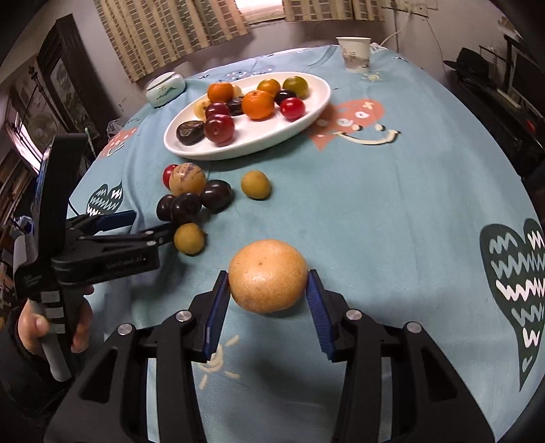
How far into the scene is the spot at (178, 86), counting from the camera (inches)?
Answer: About 20.3 inches.
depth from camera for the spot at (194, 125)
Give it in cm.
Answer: About 26.8 centimeters.
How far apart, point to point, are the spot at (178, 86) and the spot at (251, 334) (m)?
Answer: About 0.696 meters.
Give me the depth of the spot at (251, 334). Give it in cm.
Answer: About 12.8 centimeters.
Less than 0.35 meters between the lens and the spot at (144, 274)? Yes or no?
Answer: Yes.
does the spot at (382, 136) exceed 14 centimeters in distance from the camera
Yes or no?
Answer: Yes.
